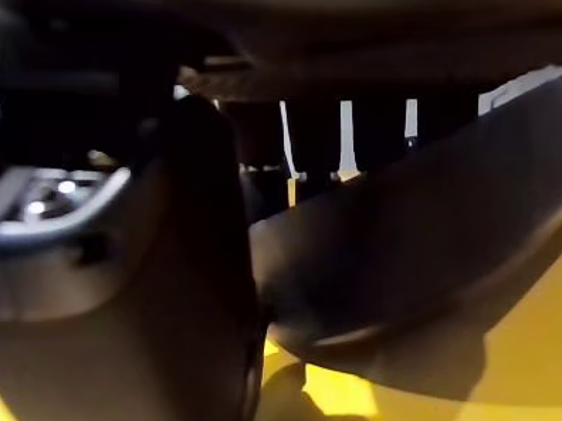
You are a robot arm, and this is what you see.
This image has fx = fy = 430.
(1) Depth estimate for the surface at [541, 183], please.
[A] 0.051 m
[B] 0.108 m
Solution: [B] 0.108 m
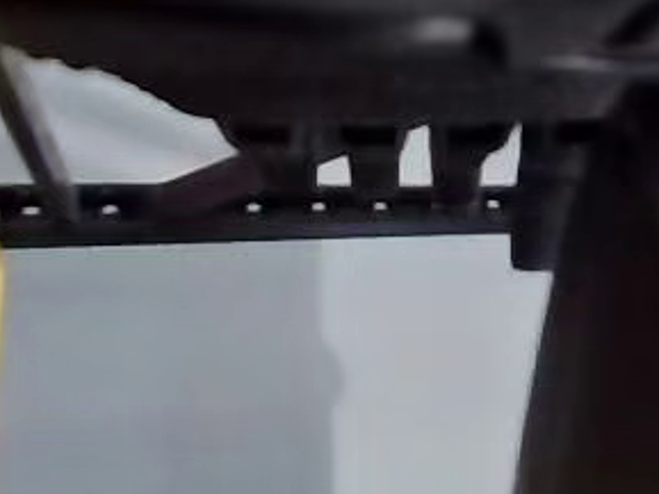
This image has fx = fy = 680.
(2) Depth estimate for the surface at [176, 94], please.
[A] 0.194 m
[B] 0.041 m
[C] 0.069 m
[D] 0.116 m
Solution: [C] 0.069 m
